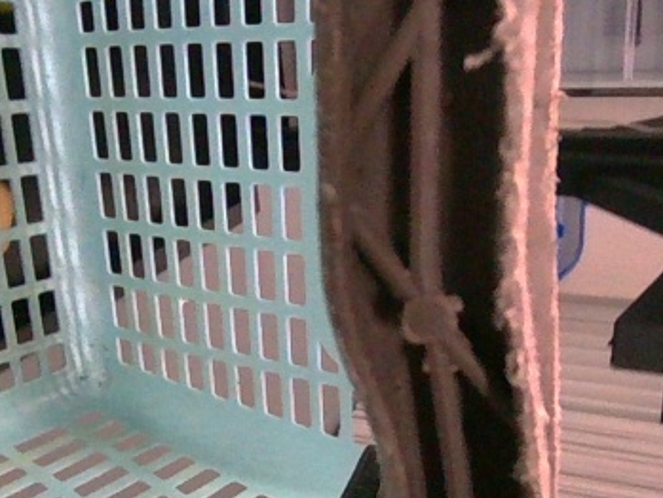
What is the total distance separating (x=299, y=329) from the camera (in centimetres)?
31.4

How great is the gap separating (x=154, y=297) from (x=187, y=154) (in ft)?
0.24

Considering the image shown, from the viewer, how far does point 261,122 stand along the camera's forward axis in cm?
31.2

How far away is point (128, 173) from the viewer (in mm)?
344

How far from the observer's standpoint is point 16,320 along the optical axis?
35.2cm

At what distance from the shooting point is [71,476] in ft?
1.07

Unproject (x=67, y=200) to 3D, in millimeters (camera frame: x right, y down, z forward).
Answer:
(-122, -22, 358)

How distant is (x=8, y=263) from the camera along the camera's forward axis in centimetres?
34.2

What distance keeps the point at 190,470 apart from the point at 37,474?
6.6 cm

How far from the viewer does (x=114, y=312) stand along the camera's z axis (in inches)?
14.43

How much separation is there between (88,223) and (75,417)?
3.75 inches

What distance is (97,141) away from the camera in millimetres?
352

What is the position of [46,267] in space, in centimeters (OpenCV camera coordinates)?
(-13.5, 0.9, 36.5)

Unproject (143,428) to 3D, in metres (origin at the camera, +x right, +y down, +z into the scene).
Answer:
(-0.090, 0.086, 0.362)

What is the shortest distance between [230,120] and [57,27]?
8.6 cm

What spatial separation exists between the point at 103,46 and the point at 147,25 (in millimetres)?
29

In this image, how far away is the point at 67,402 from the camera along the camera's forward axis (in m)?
0.37

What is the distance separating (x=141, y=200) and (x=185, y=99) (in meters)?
0.06
